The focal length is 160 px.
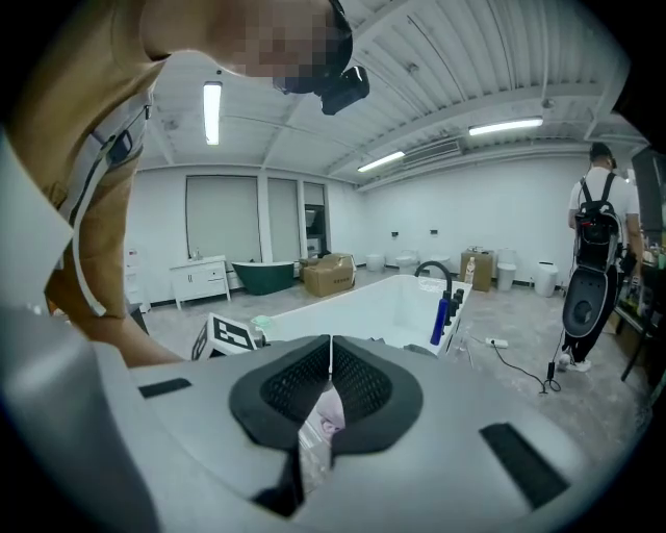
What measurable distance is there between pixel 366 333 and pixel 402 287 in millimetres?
616

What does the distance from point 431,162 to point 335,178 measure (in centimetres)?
250.2

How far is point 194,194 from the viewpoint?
101.13 inches

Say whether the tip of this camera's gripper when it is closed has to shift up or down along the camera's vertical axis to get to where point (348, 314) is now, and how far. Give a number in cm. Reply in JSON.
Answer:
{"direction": "down", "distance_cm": 35.5}

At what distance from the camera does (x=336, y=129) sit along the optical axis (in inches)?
90.08

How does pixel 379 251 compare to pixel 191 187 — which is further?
pixel 379 251

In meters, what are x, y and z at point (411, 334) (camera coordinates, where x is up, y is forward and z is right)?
(-0.667, 1.268, 0.730)

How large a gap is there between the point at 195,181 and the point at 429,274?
5800mm

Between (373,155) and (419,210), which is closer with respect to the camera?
(373,155)

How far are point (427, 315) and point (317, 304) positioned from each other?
3.397 ft

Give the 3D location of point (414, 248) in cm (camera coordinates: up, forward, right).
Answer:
(36.4, 396.6, 225.6)

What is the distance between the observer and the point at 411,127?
196.5 centimetres

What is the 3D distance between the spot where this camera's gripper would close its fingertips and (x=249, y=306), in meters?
2.789

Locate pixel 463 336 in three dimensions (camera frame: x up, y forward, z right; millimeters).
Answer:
(-686, 1102, 1204)

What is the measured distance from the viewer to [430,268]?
3.147m

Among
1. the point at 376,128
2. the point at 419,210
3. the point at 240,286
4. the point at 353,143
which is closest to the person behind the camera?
the point at 376,128

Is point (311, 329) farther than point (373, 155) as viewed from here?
No

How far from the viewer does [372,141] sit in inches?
103.84

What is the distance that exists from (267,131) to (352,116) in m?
1.433

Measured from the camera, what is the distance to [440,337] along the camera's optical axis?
51.5 cm

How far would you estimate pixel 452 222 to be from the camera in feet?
10.024

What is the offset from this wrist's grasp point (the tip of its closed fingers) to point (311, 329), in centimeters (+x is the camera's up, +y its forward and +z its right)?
(-39.0, 86.7, -12.3)

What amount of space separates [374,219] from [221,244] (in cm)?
434.8

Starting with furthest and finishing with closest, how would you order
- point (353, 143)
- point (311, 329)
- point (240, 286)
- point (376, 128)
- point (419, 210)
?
point (419, 210) > point (240, 286) > point (353, 143) > point (376, 128) > point (311, 329)

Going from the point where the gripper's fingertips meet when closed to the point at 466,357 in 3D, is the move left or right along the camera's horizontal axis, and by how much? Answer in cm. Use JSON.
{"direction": "right", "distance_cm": 115.8}

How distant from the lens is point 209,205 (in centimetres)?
280.5

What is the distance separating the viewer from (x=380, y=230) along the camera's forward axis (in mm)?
4783
